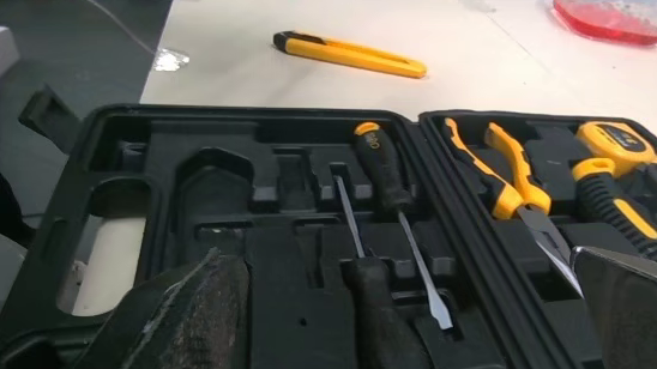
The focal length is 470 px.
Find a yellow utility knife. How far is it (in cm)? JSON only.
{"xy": [347, 54], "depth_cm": 43.5}
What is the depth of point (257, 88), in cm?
37.7
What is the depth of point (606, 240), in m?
0.247
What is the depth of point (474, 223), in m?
0.242
